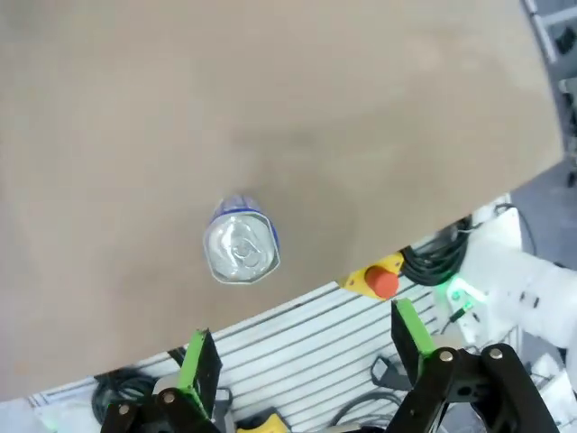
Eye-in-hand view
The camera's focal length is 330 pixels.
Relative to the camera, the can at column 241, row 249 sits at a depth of 8.8 inches.
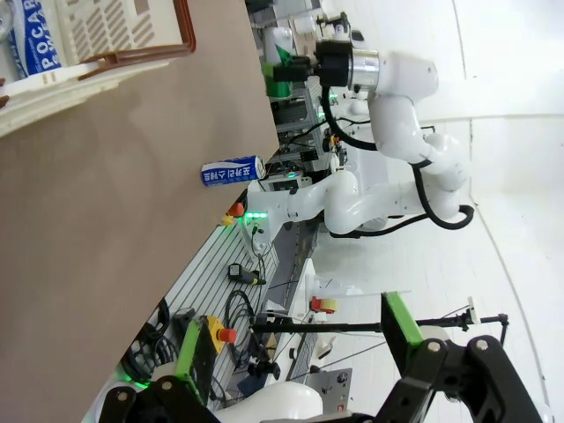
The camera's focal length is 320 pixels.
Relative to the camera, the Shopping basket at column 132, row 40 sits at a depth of 11.9 inches.
